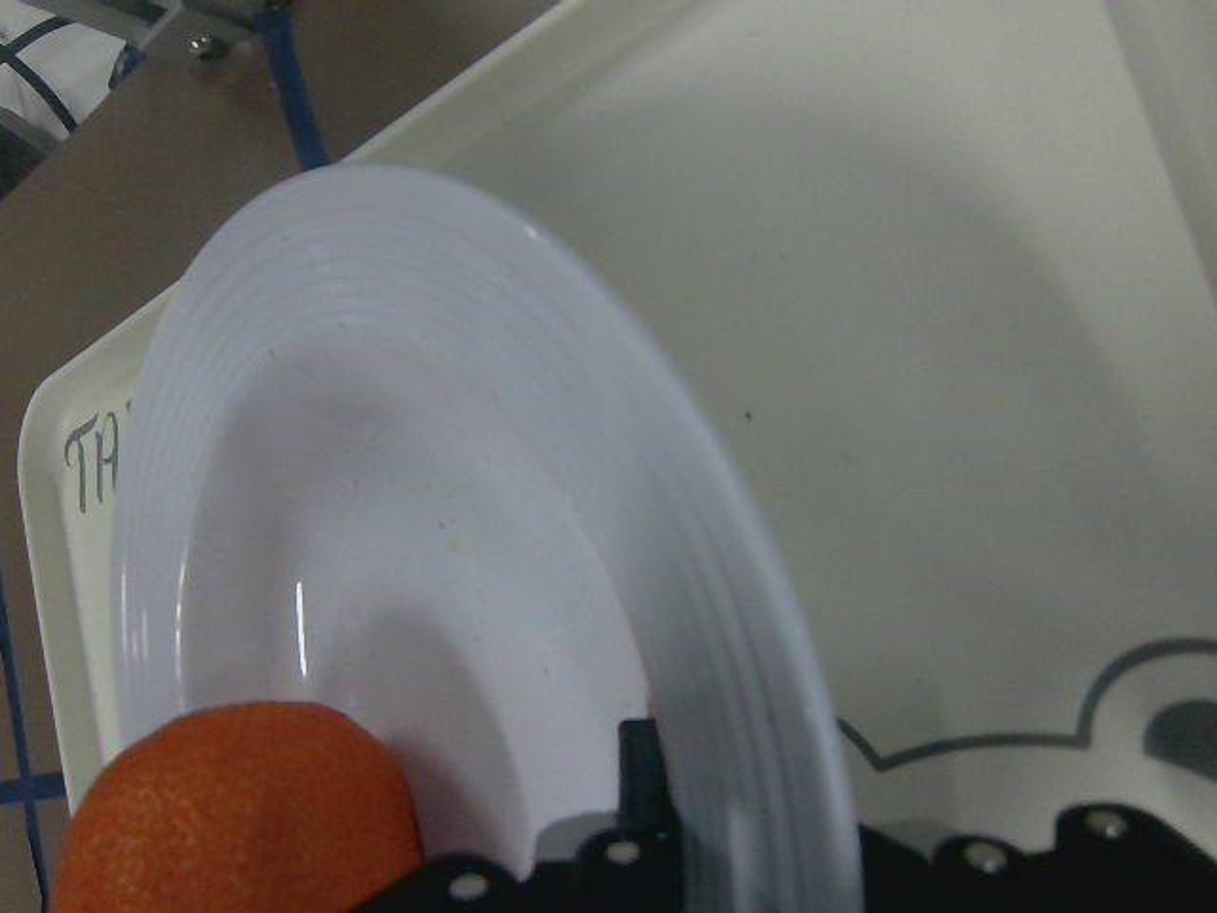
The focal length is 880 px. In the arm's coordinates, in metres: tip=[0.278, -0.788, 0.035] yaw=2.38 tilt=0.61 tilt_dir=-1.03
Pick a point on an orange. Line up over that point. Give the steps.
Orange: pixel (231, 811)
Going straight down, the gripper lands at: (679, 780)
Offset right in the image: about -0.068 m
Offset up in the image: about -0.004 m
Image right, in the arm's axes = (cos(yaw), sin(yaw)) = (cos(2.38), sin(2.38)) = (-0.724, 0.690)
Image up, in the arm's axes = (-sin(yaw), cos(yaw)) = (-0.690, -0.724)
Move = offset right * image right + offset up * image up = -0.068 * (-0.724, 0.690) + (-0.004) * (-0.690, -0.724) = (0.052, -0.044) m
New position = tip + move = (0.278, -0.788) + (0.052, -0.044) = (0.330, -0.832) m
Length of the move = sqrt(0.052^2 + (-0.044)^2) = 0.068 m
Lined up before moving (within 0.02 m)? 0.068 >= 0.02, so no
